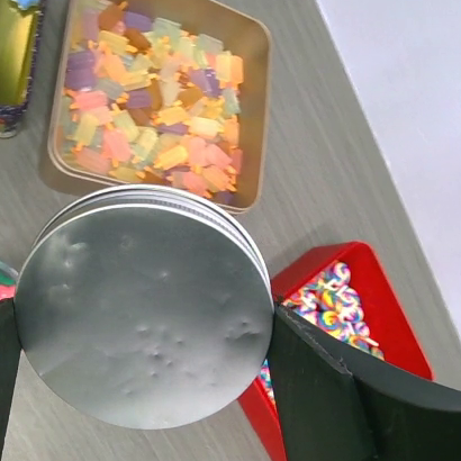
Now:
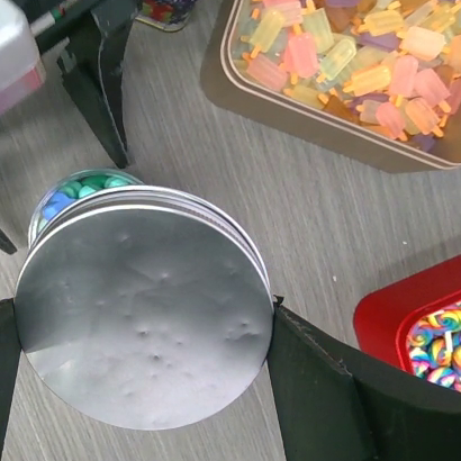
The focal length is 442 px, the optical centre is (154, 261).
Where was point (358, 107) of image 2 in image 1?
[168, 178]
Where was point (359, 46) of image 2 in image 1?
[159, 134]
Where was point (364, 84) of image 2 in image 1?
[169, 160]
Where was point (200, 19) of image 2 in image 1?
[31, 127]
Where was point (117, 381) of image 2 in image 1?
moved
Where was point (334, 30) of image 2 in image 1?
[138, 124]
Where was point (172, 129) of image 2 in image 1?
[22, 215]
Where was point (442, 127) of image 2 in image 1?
[234, 184]
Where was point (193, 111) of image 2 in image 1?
[38, 198]
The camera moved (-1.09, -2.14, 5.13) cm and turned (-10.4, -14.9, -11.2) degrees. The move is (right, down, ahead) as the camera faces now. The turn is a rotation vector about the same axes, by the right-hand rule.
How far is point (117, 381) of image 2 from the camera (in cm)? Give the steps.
Same point in image 1: it moved, so can't triangulate
Estimated depth ≈ 14.3 cm
